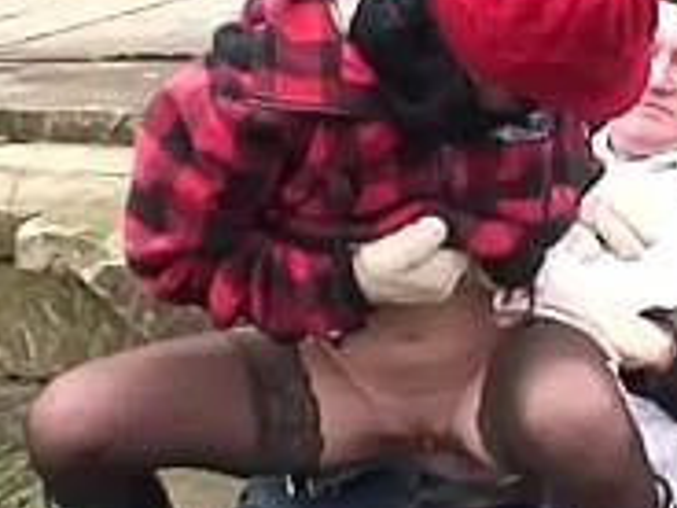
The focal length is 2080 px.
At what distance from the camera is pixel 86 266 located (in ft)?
8.63

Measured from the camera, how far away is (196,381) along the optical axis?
2086 millimetres

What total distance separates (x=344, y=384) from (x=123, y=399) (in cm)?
22

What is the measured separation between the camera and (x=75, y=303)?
2727 mm

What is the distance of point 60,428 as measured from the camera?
2073 millimetres

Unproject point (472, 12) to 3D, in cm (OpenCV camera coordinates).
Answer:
(11, -20, 174)

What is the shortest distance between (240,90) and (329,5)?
0.11m

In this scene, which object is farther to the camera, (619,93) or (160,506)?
(160,506)

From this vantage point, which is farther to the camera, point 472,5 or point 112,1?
point 112,1

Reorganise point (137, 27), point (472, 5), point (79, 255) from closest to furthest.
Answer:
1. point (472, 5)
2. point (79, 255)
3. point (137, 27)

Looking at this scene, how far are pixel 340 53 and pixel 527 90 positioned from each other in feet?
0.62

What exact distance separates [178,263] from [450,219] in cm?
26

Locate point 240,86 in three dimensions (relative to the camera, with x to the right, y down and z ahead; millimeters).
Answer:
(-89, -153, 1905)

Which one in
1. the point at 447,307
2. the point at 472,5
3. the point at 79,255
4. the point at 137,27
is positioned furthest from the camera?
the point at 137,27

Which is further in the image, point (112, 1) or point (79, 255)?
point (112, 1)

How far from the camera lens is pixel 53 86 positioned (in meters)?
3.60

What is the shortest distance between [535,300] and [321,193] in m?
0.28

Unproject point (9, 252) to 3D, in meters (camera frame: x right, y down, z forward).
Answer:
(-0.43, 0.00, 2.76)

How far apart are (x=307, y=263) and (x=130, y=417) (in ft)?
0.83

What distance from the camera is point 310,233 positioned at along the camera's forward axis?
1962 millimetres

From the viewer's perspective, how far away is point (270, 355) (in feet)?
6.93

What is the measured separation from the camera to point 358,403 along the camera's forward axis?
2083 mm

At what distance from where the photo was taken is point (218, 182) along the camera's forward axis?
1930 millimetres
